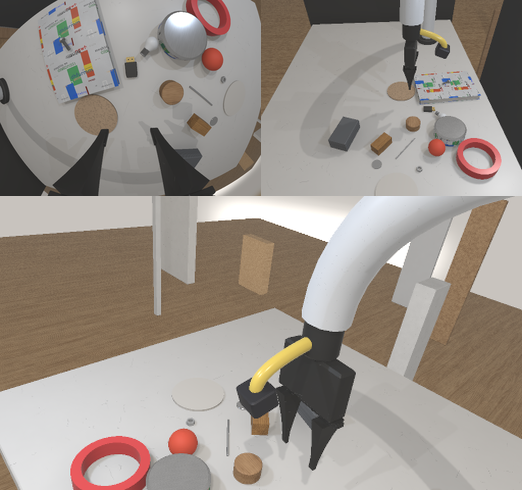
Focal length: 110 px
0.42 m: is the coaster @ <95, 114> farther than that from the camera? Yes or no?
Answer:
No
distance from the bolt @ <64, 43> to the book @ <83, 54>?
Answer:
Approx. 0.043 m
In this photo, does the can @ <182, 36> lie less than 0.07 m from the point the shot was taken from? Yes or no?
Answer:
No
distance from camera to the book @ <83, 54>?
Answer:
Approx. 0.171 m
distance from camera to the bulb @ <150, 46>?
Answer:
Approx. 0.162 m
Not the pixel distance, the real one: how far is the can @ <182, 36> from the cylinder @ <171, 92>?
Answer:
Approx. 0.095 m
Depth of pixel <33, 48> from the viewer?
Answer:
Approx. 0.178 m
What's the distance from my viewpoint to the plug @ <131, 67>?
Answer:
Approx. 0.186 m
